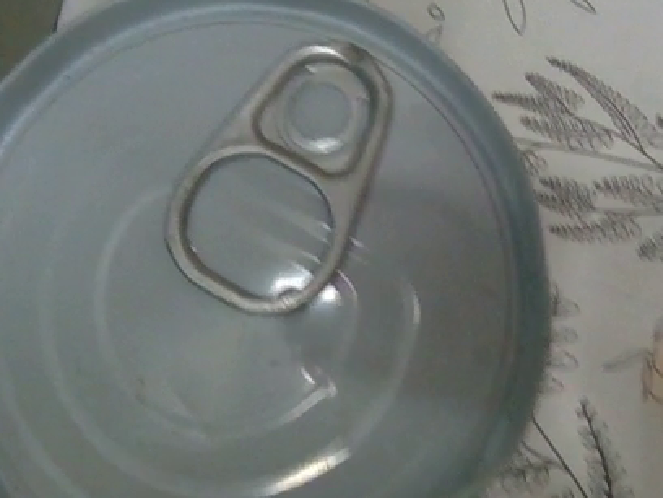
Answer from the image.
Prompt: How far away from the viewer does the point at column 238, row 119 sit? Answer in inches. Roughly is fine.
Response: Looks like 3 in.

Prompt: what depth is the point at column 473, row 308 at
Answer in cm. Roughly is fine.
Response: It's about 7 cm away.

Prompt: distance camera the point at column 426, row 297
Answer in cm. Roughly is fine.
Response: It's about 7 cm away.

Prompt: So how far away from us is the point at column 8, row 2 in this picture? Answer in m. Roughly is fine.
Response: About 0.14 m from the camera.

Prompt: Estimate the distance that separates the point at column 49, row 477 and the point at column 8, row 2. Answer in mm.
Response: My estimate is 104 mm.

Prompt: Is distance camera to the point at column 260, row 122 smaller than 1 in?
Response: no

